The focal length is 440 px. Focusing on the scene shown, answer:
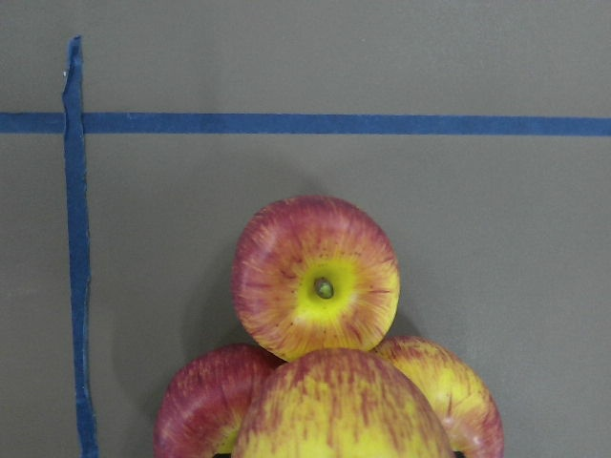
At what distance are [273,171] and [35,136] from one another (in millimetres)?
113

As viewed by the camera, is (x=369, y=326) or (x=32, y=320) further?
(x=32, y=320)

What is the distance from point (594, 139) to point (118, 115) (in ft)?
0.802

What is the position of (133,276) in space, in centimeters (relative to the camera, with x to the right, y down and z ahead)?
(-8.5, 2.2, 21.7)

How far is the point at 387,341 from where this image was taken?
20.6 centimetres

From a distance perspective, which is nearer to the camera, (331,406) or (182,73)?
(331,406)

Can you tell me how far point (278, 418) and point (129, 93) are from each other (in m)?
0.164

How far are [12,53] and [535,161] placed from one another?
263 millimetres

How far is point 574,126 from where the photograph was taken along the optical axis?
234 millimetres

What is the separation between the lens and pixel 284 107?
0.219 metres

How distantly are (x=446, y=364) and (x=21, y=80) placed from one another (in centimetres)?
23.2

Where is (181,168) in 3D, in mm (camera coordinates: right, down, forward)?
(-60, -30, 216)

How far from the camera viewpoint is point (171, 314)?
8.68 inches

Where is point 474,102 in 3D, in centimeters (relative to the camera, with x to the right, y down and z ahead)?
(8.7, -6.6, 22.8)

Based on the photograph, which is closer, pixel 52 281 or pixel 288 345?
pixel 288 345

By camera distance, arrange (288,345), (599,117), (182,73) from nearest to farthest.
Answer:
(288,345), (182,73), (599,117)

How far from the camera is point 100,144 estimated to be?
0.695 feet

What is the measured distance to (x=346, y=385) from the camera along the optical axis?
136mm

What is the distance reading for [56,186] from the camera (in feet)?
0.691

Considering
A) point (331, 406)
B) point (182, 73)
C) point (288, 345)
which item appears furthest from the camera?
point (182, 73)

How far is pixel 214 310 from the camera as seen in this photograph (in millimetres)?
222

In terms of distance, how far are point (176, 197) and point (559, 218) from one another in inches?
7.91

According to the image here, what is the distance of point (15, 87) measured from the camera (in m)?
0.206
